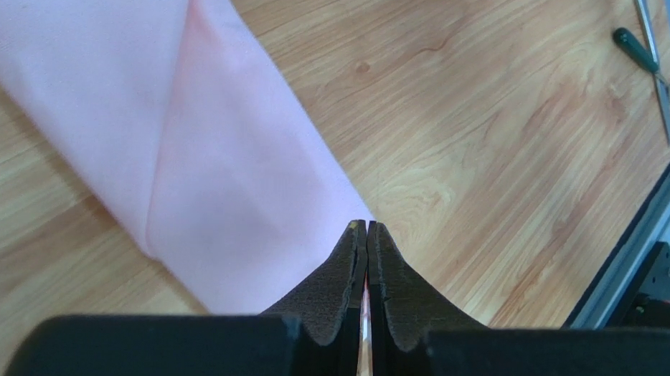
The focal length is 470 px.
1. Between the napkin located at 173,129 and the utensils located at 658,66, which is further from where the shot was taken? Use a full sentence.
Of the pair the utensils located at 658,66 and the napkin located at 173,129, the one farther out is the utensils.
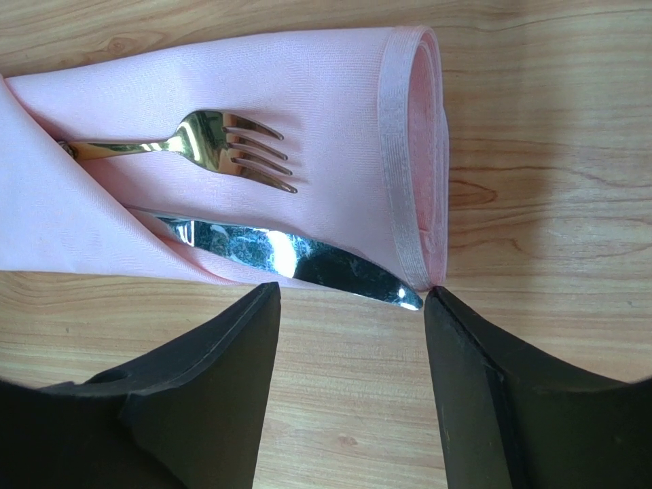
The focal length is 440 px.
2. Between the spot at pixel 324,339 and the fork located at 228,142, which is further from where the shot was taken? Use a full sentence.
Of the pair the fork located at 228,142 and the spot at pixel 324,339, the one farther out is the spot at pixel 324,339.
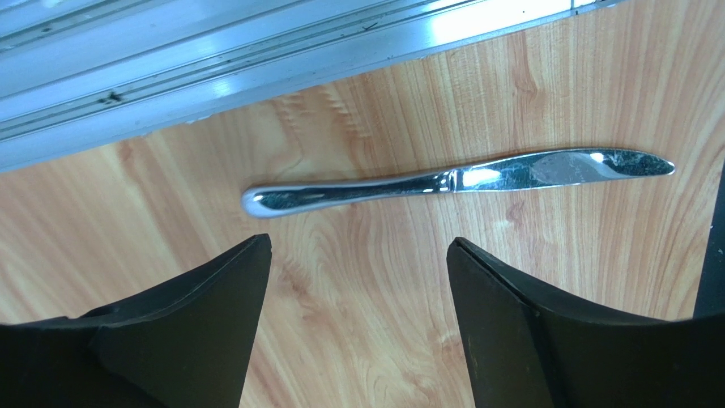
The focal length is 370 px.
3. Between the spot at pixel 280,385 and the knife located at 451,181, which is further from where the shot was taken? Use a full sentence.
Of the pair the knife located at 451,181 and the spot at pixel 280,385, the one farther out is the spot at pixel 280,385.
